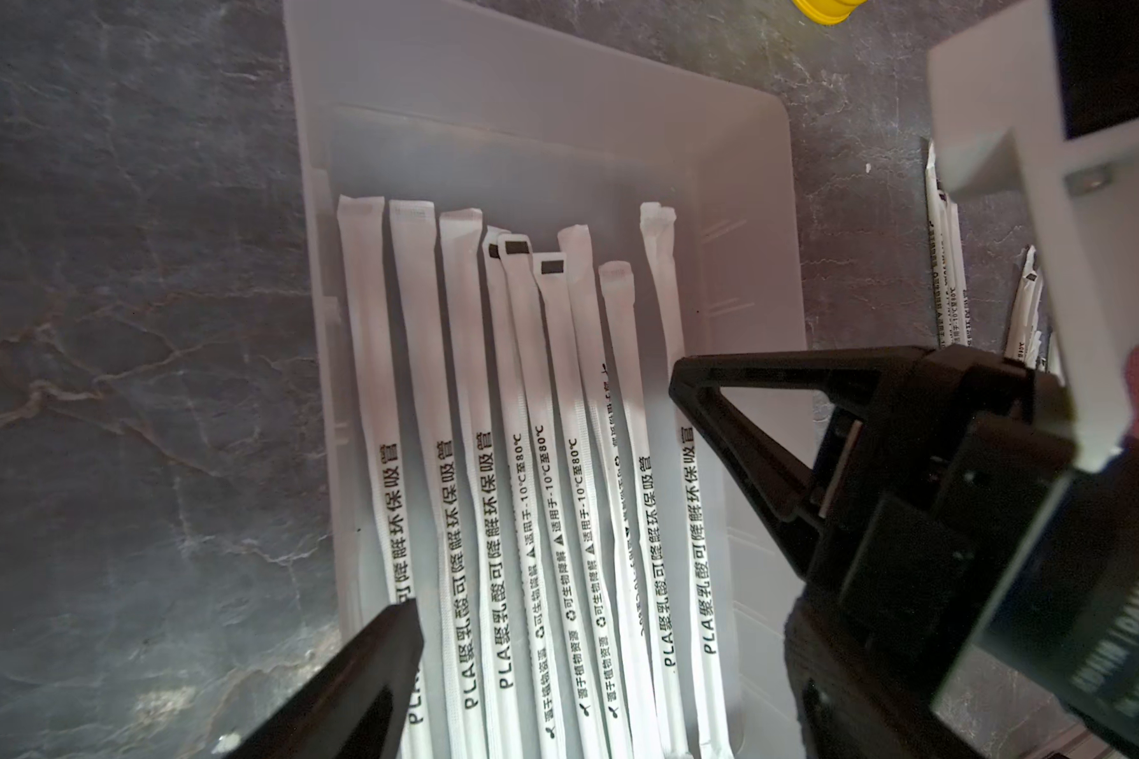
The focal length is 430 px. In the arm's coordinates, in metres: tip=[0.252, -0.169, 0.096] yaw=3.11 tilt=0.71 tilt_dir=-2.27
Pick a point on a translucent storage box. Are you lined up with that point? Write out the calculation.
Translucent storage box: pixel (457, 107)
Going straight down, the gripper lands at: (502, 531)
Error right in the image ~ -0.020 m
Error up in the image ~ 0.152 m
Image right, in the arm's axes = (cos(yaw), sin(yaw)) = (cos(3.11), sin(3.11)) = (-1.000, 0.032)
Image up, in the arm's axes = (-sin(yaw), cos(yaw)) = (-0.032, -1.000)
Move = error right * image right + error up * image up = -0.020 * (-1.000, 0.032) + 0.152 * (-0.032, -1.000) = (0.015, -0.153) m
Goal = tip + move = (0.252, -0.169) + (0.015, -0.153) = (0.267, -0.322) m
Distance to move = sqrt(0.015**2 + (-0.153)**2) = 0.154 m
Lined up (within 0.02 m)? 0.154 >= 0.02, so no
